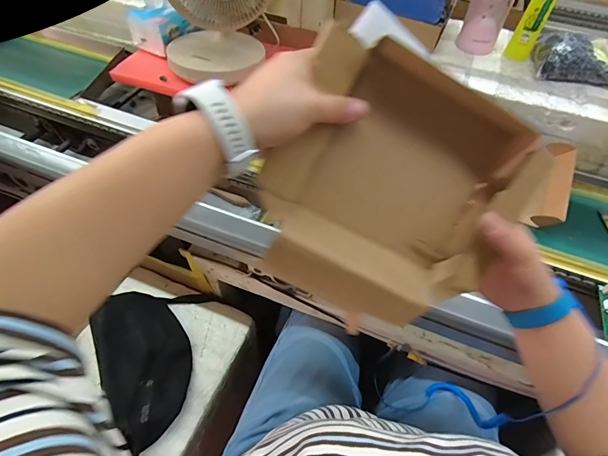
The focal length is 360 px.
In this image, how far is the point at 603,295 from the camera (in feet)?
1.664

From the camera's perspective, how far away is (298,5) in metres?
0.758

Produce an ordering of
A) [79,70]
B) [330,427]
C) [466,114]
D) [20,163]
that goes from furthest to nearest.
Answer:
[79,70], [20,163], [466,114], [330,427]

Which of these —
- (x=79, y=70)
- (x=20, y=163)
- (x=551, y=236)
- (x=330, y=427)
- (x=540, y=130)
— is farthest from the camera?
(x=79, y=70)

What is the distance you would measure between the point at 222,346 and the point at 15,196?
51.0cm

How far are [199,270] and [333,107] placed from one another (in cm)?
49.0

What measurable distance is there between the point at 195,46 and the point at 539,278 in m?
0.704

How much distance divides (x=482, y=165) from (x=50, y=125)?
833 millimetres

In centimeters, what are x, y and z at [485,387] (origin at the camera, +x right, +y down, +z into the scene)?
(28.4, 25.0, 57.1)

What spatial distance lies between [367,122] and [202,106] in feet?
0.458

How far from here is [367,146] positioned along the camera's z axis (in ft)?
1.043

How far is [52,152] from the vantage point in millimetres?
618

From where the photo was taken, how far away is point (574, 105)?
68.5 centimetres

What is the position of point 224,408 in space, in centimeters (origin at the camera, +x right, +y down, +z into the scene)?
(-15.8, 35.6, 71.9)

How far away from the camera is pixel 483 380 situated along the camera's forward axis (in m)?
0.564

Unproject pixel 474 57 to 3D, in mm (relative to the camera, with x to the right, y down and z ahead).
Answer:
(355, -354, 758)

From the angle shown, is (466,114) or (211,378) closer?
(466,114)

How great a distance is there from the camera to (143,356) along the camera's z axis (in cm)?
60.0

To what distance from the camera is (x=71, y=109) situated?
2.265 ft

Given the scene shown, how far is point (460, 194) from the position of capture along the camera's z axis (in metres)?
0.327

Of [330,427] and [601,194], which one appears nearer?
[330,427]

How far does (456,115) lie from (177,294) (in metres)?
0.612
